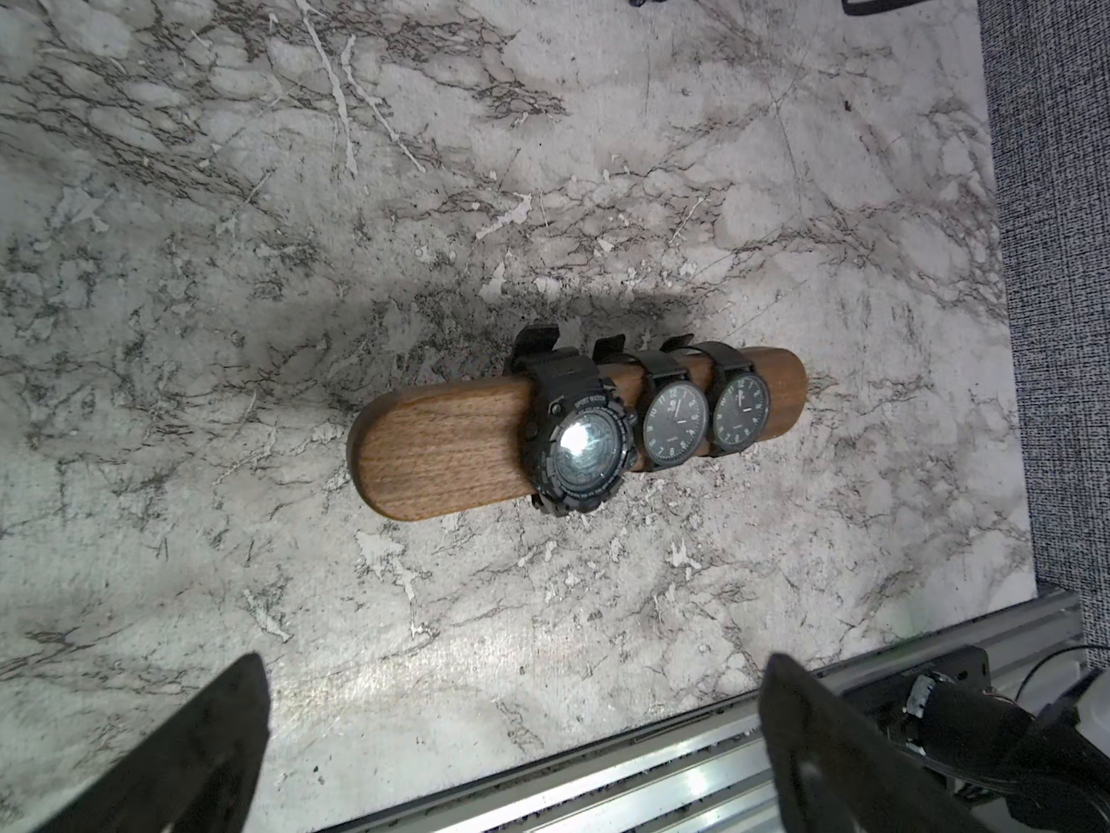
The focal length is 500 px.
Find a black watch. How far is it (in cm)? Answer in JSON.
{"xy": [576, 449], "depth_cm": 20.8}
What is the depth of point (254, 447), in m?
0.244
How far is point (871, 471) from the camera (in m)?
0.428
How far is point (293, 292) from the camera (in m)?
0.256
